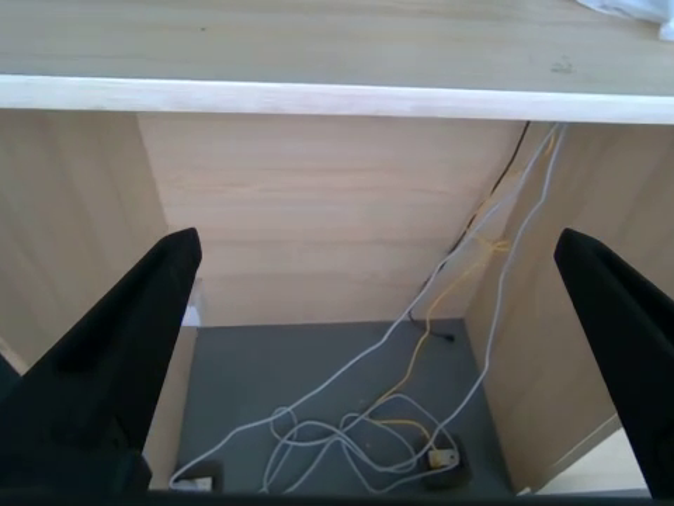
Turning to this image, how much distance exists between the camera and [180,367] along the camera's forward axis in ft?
3.486

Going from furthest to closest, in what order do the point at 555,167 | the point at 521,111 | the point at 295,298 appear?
the point at 295,298 → the point at 555,167 → the point at 521,111

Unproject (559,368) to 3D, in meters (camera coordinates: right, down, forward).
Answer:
(0.412, 0.216, 0.843)

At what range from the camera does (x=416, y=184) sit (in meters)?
0.938

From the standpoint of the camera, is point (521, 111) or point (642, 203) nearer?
point (521, 111)

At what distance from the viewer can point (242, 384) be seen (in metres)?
1.121

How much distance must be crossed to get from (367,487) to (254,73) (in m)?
0.987

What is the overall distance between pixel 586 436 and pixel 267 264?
0.722 metres

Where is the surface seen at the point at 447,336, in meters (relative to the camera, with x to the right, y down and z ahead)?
(0.296, 0.227, 1.235)

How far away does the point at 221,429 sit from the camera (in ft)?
3.453

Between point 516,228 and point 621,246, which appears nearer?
point 621,246

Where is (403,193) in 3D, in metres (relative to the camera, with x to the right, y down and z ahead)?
(0.136, -0.121, 0.951)

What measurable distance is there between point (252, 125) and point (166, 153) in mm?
164

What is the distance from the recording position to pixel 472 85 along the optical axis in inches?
10.77

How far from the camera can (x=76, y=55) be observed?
271 millimetres

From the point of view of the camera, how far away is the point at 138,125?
79.7 centimetres

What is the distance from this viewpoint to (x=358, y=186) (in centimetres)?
93.0

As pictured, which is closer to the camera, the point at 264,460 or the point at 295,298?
the point at 264,460

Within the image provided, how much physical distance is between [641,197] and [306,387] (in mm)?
809

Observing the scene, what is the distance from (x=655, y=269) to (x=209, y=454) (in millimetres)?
923

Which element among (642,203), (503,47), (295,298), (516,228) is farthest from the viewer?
(295,298)

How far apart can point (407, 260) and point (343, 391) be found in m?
0.356

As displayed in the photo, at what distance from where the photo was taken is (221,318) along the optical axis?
3.956 ft
